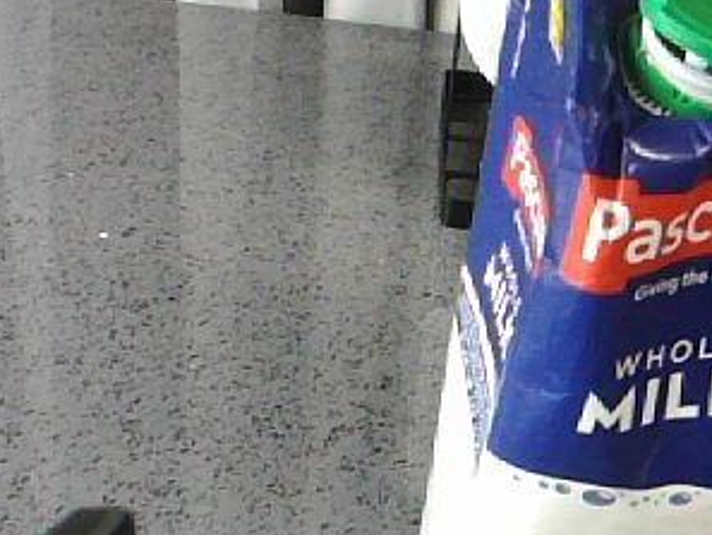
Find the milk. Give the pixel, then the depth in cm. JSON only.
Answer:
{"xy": [643, 370], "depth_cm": 20.7}

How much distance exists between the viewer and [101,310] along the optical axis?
44.0 centimetres

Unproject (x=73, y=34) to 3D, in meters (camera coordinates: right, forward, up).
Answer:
(-0.144, 0.633, 0.120)

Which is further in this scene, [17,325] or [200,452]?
[17,325]

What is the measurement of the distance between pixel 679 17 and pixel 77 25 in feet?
1.641

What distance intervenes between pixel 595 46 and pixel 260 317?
0.263m

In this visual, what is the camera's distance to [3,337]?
42.5 centimetres

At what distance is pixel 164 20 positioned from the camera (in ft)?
2.150

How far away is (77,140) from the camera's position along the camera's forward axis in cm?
54.2

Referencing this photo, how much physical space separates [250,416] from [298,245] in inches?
4.08

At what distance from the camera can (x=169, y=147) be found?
544mm

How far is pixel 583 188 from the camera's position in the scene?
18.8 centimetres

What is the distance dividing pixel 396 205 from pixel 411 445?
152mm

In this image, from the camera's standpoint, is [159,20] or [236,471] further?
[159,20]

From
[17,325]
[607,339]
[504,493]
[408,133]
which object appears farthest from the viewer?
[408,133]

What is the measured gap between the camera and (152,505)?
1.185ft

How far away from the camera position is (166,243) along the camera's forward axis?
47.8 centimetres

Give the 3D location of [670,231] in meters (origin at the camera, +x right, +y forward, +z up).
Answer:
(0.052, 0.193, 0.006)
